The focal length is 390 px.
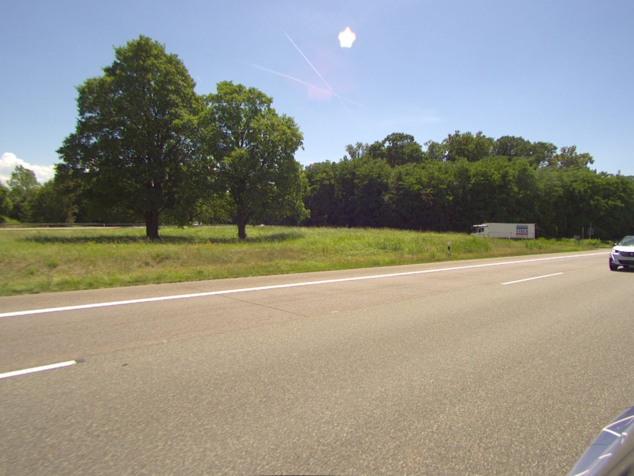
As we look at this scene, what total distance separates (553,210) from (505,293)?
274ft

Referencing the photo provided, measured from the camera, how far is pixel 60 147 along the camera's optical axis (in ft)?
102

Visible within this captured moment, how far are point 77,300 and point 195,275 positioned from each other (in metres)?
4.46

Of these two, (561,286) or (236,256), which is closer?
(561,286)

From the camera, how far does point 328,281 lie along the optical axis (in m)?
12.2

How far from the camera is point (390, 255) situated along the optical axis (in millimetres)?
22523

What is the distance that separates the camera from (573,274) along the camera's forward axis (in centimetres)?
1478

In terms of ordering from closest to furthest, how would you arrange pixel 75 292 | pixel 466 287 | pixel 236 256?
pixel 75 292
pixel 466 287
pixel 236 256

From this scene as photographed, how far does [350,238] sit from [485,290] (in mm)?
19426

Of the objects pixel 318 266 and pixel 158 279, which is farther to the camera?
pixel 318 266

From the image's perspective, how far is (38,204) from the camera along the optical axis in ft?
249

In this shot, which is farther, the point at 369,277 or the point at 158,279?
the point at 369,277

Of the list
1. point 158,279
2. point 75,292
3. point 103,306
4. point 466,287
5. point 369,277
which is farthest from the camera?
point 369,277

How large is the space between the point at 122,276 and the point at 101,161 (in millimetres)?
24607

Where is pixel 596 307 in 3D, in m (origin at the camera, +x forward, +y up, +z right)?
(8.32, -1.36, 5.70)

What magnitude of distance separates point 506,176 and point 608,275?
71.7 m

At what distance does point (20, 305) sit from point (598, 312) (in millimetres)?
11406

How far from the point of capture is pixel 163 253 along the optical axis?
1671 centimetres

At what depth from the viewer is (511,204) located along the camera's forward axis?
79.8 m

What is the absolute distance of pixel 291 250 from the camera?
22.0m

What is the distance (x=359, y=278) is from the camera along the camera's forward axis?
13136 millimetres

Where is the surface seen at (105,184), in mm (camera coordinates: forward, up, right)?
(35997, 4809, -19876)

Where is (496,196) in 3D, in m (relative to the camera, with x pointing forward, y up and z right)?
(78.88, 7.95, 35.27)
